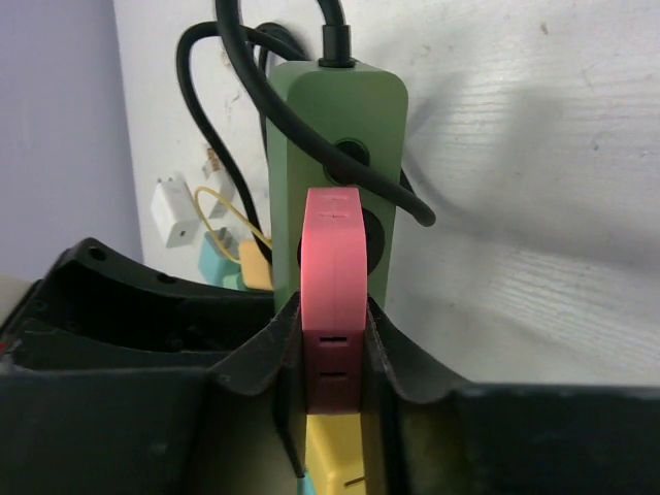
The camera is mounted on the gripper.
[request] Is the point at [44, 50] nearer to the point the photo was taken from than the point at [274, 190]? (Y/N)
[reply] N
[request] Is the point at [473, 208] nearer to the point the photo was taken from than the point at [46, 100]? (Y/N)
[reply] Y
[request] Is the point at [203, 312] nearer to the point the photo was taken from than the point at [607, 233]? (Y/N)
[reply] N
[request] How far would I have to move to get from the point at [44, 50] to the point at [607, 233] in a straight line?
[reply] Just about 66.8 centimeters.
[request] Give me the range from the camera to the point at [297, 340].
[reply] Maybe 10.1 centimeters.
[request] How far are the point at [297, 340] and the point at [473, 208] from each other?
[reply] They're about 13.9 centimeters apart.
